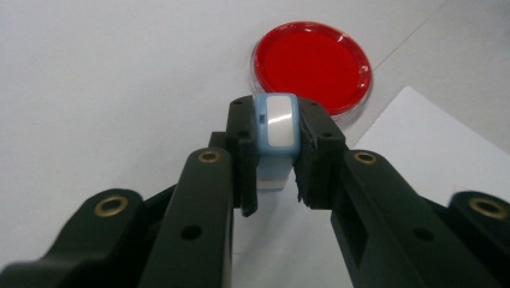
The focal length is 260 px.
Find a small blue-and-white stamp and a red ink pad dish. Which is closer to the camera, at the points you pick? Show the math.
Small blue-and-white stamp: pixel (274, 129), depth ≈ 9.9 cm
Red ink pad dish: pixel (313, 66), depth ≈ 16.6 cm
Depths: 9.9 < 16.6
Answer: small blue-and-white stamp
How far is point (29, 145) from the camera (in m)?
0.141
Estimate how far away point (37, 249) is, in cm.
12.0
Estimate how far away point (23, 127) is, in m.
0.146
